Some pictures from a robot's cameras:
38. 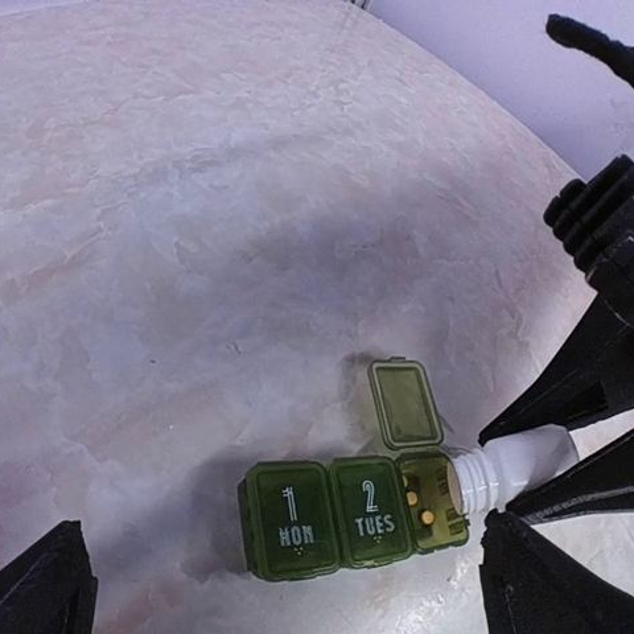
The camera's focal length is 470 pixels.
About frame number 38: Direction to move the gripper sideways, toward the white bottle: right.
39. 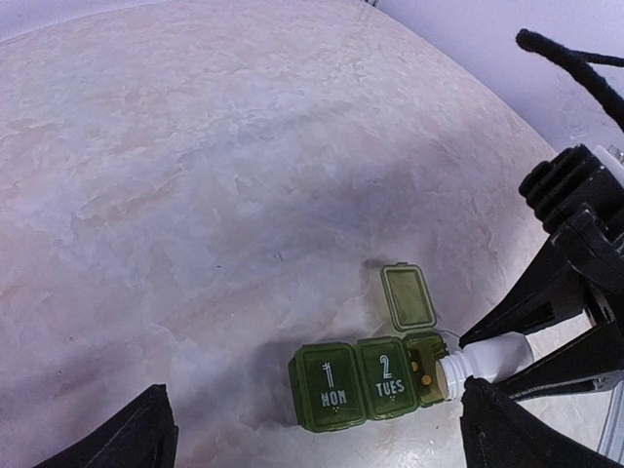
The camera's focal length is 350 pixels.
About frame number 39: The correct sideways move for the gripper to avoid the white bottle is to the left.
